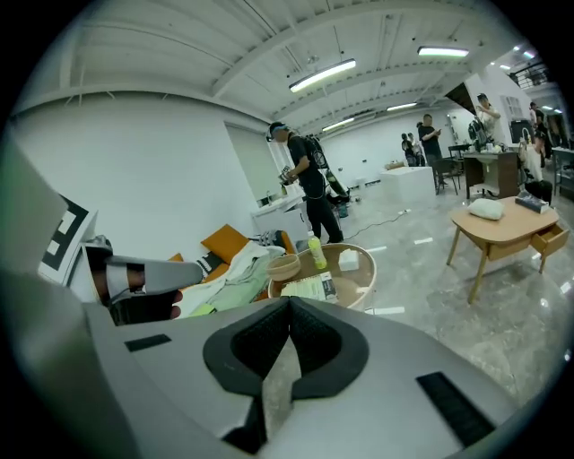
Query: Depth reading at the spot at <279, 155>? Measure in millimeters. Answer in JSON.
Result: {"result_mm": 3336}
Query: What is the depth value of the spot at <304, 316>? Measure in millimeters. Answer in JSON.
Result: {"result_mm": 84}
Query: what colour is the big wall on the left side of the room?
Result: white
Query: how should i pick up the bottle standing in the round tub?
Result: grip its body gently, keep it upright
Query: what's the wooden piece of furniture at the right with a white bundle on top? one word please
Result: table
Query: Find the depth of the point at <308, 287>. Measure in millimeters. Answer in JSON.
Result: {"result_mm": 599}
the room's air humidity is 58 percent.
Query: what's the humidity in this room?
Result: the humidity in the room is 58 percent.
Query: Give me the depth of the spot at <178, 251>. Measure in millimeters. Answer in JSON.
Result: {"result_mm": 1036}
